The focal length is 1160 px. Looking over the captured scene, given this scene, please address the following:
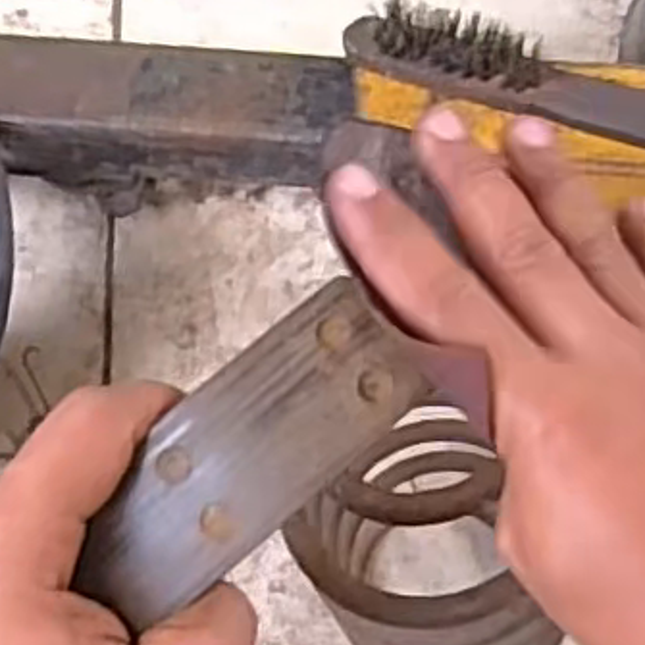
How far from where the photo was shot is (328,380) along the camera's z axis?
0.948 ft

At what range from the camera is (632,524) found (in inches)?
10.79

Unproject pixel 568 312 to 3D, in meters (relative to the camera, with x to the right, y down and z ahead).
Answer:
(0.062, -0.002, 0.290)

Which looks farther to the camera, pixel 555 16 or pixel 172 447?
pixel 555 16

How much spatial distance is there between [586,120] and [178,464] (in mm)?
415

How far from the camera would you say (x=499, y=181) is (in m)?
0.310

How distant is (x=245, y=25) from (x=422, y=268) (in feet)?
2.064

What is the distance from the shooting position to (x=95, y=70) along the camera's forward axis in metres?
0.673

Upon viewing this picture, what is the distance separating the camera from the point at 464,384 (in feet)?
0.936

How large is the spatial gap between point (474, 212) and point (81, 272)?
0.541m

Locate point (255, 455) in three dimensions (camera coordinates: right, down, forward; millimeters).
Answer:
(-16, 31, 285)

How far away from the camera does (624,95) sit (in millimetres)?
626

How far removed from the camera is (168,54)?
0.676 m

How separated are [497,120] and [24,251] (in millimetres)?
352

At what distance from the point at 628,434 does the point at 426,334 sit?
54 mm

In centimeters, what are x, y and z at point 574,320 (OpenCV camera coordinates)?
(6.3, 0.0, 28.8)

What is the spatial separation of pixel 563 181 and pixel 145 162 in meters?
0.411

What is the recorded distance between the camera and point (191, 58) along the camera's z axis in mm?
674

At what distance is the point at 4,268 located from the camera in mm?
643

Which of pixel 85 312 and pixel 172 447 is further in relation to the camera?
pixel 85 312
